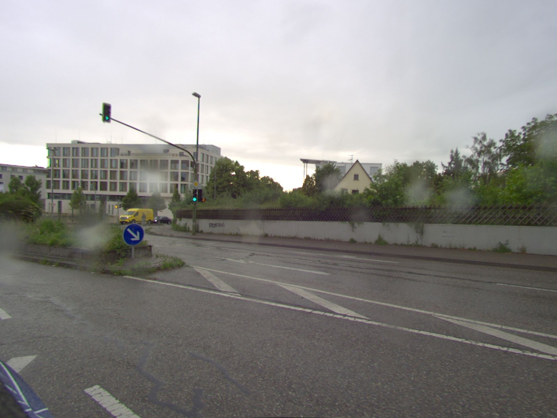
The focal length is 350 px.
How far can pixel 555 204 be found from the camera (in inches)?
477

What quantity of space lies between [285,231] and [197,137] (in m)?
11.2

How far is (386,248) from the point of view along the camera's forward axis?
47.1 feet

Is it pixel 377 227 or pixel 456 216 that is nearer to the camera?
pixel 456 216

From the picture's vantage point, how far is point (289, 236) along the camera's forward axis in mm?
19344

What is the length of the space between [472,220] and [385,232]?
3537 millimetres

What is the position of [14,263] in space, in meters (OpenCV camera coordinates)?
(-8.05, 1.60, 10.84)

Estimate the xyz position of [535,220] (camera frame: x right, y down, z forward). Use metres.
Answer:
(8.84, 0.38, 11.70)

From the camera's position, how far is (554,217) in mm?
11202

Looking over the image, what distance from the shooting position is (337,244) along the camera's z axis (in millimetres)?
16628

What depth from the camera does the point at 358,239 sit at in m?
16.3

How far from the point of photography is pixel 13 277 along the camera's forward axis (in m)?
8.38

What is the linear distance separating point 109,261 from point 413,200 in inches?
506

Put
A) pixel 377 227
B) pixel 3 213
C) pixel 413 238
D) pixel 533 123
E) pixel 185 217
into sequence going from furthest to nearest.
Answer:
pixel 533 123 → pixel 185 217 → pixel 3 213 → pixel 377 227 → pixel 413 238

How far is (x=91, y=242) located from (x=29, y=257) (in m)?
2.83

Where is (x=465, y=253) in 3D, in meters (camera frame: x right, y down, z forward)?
(6.81, 1.55, 12.42)

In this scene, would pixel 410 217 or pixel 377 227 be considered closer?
pixel 410 217

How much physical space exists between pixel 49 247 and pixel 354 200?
1229 cm

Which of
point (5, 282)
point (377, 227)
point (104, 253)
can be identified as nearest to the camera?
point (5, 282)

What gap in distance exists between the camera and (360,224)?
16.1 metres

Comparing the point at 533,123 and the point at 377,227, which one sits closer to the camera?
the point at 377,227

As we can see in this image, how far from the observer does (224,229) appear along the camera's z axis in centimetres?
2372

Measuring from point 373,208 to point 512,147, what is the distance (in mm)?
39116
